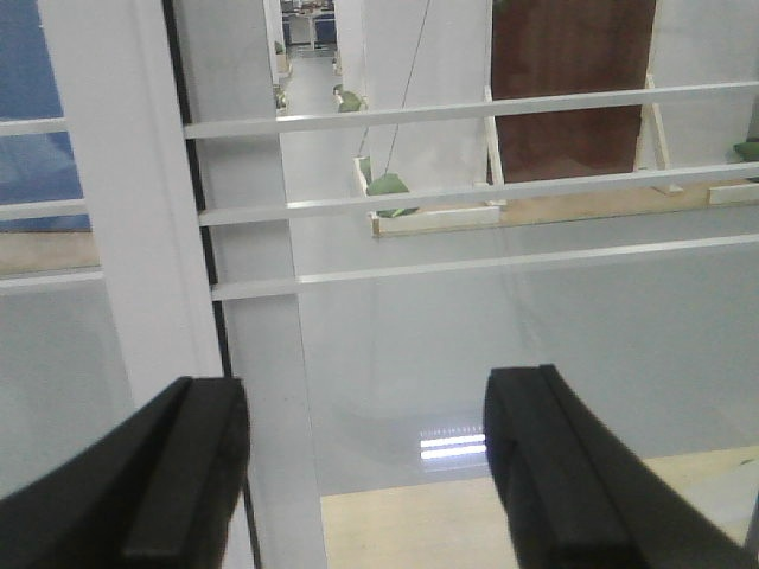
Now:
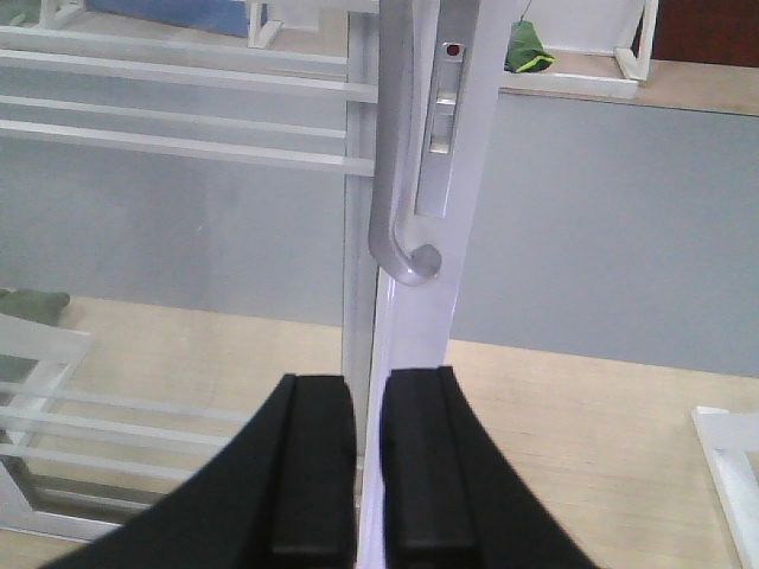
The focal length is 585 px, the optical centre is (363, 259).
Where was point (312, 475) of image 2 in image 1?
on the gripper
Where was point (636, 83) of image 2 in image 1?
[498, 208]
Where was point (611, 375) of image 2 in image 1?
hidden
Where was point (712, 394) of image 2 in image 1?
hidden
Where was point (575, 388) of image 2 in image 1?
hidden
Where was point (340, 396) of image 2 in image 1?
on the gripper
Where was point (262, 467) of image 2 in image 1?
on the gripper
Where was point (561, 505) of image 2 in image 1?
out of view
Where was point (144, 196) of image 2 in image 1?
out of view
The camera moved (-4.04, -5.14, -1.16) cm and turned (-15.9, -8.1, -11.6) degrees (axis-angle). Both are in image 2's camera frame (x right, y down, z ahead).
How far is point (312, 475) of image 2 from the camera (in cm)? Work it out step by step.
Same point in image 1: it moves with the camera, so can't triangulate
Estimated depth ≈ 8.8 cm
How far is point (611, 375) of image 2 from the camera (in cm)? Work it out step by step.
Same point in image 1: hidden, so can't triangulate
Estimated depth ≈ 136.1 cm
